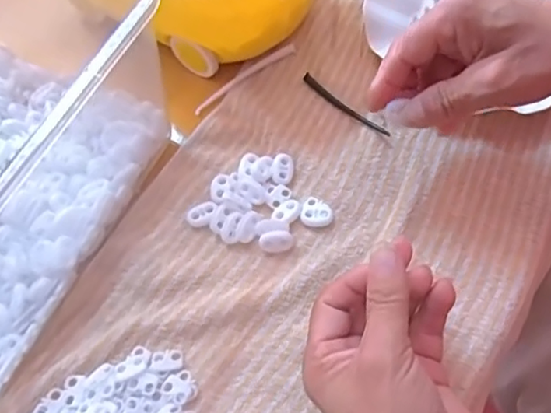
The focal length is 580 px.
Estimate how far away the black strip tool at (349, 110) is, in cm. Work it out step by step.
Edge pixels: (302, 77), (388, 137)
Real size across the view ≈ 8.0 cm
Size in the image = sqrt((388 - 302)^2 + (137 - 77)^2) = 105 px
Distance from the camera = focal length * real size / size in the image = 580 * 8.0 / 105 = 44.2 cm
